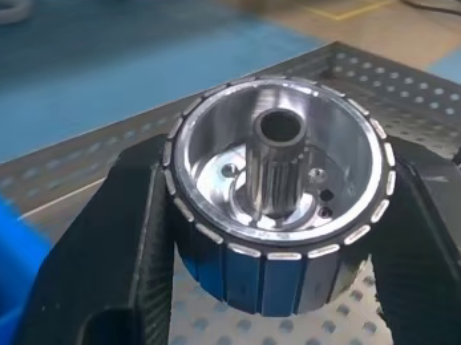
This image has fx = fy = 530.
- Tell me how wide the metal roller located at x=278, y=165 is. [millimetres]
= 35
